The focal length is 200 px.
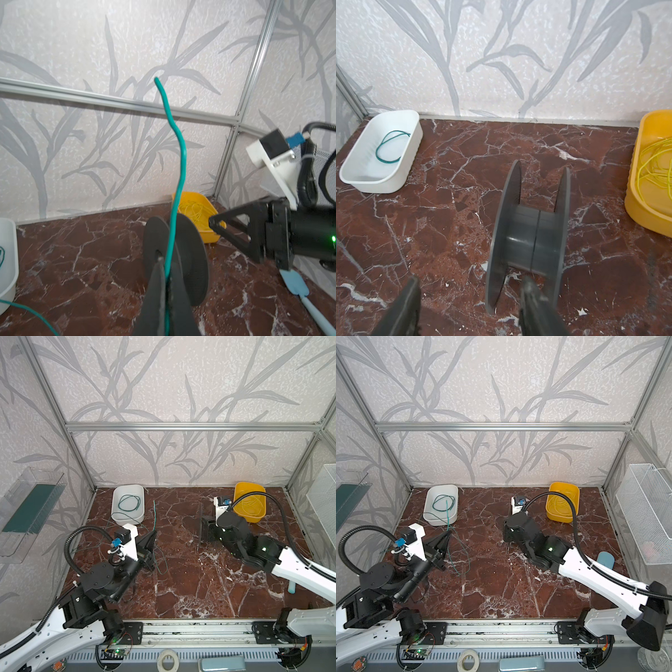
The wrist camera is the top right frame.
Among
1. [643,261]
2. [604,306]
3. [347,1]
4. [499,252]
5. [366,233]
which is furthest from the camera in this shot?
[347,1]

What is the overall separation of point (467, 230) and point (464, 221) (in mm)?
19

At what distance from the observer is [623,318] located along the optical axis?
0.334m

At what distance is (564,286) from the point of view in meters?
0.358

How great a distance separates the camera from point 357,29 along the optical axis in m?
0.491

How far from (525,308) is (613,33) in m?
0.520

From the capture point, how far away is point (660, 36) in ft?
1.490

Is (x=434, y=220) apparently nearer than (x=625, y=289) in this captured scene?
No

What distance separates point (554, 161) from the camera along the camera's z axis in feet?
1.666

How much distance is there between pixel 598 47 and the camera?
1.564 feet

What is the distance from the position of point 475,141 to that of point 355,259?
38.4cm

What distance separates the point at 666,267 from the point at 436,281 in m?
0.378

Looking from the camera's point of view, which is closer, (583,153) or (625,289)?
(625,289)

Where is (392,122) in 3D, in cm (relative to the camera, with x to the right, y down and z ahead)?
(-34.3, -12.9, 58.0)

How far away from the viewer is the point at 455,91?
1.961 feet

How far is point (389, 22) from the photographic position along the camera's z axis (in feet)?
1.548

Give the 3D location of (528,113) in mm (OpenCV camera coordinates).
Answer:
(66, -149, 617)

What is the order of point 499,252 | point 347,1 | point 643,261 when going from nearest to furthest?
point 499,252
point 643,261
point 347,1

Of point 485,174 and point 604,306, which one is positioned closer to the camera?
point 604,306

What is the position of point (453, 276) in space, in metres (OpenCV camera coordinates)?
(-0.094, 0.187, 0.365)

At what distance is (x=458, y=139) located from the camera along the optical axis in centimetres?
57.1

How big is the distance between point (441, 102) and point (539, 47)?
31.9 cm

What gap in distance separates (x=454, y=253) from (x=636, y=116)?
540 millimetres
